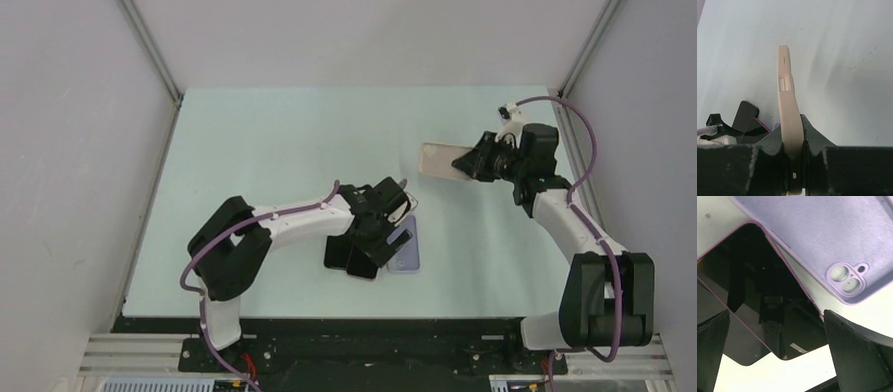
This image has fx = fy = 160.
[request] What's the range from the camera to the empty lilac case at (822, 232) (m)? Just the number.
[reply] 0.128
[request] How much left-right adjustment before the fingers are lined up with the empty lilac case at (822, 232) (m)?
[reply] 0.038 to the right
